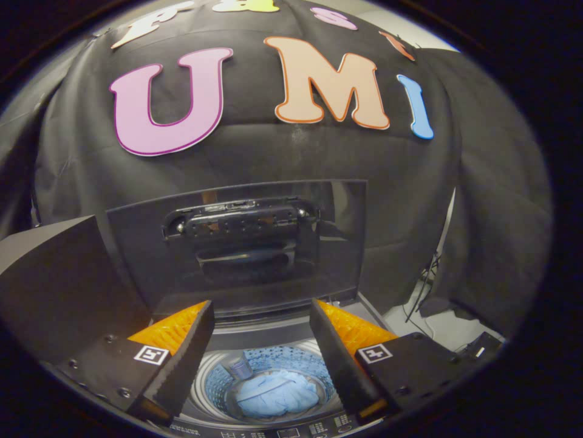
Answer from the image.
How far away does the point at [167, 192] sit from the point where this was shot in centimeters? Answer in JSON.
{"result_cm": 36}

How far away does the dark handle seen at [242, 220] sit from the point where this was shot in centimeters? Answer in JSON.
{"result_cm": 22}

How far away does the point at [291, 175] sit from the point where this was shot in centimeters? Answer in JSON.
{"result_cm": 42}

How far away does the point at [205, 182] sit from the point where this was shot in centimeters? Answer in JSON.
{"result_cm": 37}

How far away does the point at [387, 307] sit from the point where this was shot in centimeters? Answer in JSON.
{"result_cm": 79}

